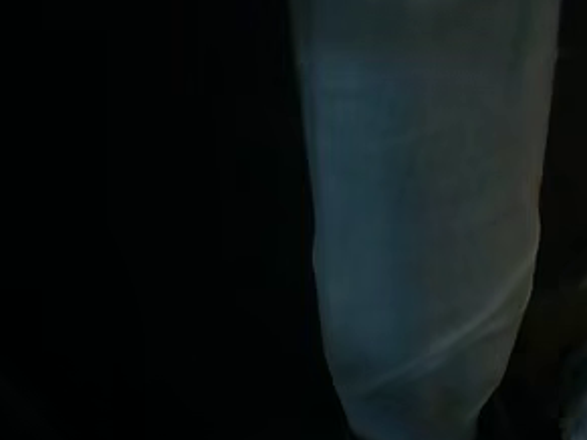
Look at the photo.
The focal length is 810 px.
how far away is pixel (464, 107) from the camera in this shot
Measure in cm. Round it. Don't use digits.
=> Six centimetres
In this picture, how far from the camera is pixel (458, 313)? Measure in cm. Round it. Don't use digits.
=> Seven centimetres
What's the distance to pixel (446, 386) from the camera position? Measure in cm. Round it. Don't use digits.
=> Eight centimetres
How far would I have to move to get from pixel (370, 194) to pixel (380, 309) in a straight line? Measure in cm. Round it. Don't use digits.
=> One centimetre
Find the depth of pixel (380, 309). Measure in cm. Round it. Don't use digits.
=> Seven centimetres
Could you estimate how far pixel (366, 208) is from the camera? Measure in cm. Round it. Don't use digits.
=> Seven centimetres
